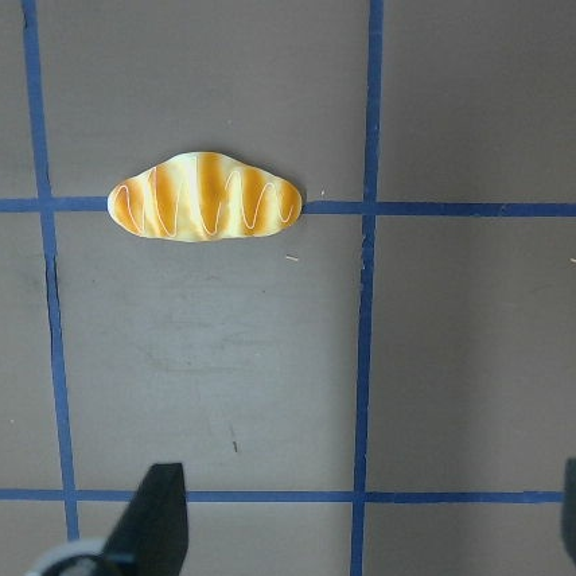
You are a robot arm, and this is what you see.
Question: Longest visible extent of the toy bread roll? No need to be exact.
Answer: 14 cm.

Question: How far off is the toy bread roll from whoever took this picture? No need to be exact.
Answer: Depth: 43 cm.

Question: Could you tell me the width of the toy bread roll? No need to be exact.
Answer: 6 cm or so.

